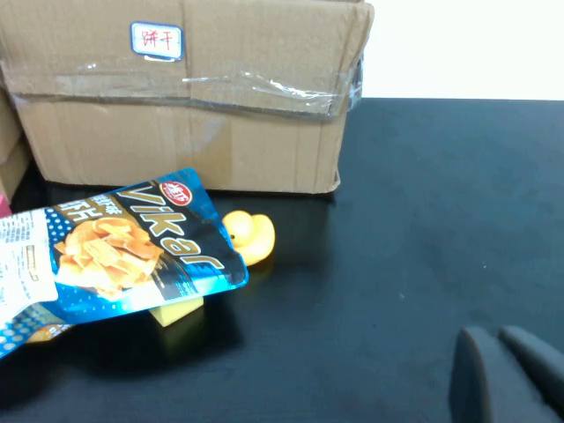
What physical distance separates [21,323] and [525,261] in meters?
0.403

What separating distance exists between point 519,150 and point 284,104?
311mm

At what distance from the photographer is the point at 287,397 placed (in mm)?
364

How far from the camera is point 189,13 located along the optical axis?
388 millimetres

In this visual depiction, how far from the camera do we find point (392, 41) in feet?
2.127

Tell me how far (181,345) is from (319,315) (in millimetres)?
108

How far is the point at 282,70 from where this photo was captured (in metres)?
0.420

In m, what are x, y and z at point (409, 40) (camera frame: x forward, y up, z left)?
(0.650, 0.221, -0.156)

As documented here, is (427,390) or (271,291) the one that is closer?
(427,390)

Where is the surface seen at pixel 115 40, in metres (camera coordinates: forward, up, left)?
(0.404, 0.137, 0.124)

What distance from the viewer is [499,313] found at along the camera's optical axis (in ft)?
1.401

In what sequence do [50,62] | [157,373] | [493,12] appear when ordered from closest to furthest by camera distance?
[157,373], [50,62], [493,12]

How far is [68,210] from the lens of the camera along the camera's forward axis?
0.412m

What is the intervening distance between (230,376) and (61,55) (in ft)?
0.899

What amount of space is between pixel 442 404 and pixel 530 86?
50.3 centimetres

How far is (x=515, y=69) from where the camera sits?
0.687 m

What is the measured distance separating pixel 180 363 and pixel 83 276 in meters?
0.090

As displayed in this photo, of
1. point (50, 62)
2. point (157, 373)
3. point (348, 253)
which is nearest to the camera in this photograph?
point (157, 373)

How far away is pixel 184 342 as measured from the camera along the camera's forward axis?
1.287ft

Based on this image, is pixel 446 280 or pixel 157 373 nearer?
pixel 157 373

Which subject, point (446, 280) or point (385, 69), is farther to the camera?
point (385, 69)

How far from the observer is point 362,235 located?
487 mm

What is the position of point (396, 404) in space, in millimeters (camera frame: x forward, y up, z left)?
(364, -122, -78)
